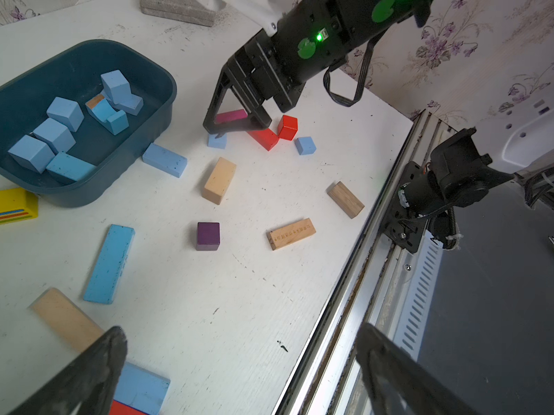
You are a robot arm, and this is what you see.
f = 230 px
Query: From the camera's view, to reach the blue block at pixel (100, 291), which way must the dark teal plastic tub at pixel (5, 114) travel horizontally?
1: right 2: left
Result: 1
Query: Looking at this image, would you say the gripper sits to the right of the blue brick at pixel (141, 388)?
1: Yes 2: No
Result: 1
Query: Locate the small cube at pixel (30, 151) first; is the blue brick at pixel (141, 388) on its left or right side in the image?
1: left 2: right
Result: 2
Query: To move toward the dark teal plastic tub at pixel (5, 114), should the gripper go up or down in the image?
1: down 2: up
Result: 2
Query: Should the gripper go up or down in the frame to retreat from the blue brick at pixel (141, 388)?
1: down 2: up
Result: 2
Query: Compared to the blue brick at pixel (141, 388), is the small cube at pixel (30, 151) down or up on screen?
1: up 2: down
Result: 1
